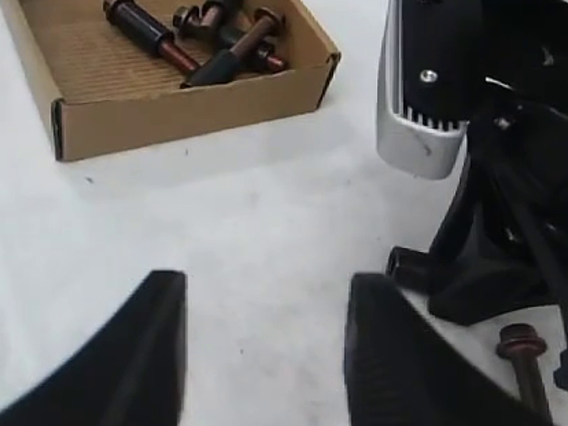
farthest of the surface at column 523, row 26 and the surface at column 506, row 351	The surface at column 506, row 351.
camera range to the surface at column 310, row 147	35.8 centimeters.
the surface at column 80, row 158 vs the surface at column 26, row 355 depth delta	6.3 centimeters.
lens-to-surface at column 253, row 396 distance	26.4 centimeters.
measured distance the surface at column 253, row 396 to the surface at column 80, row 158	13.8 centimeters.
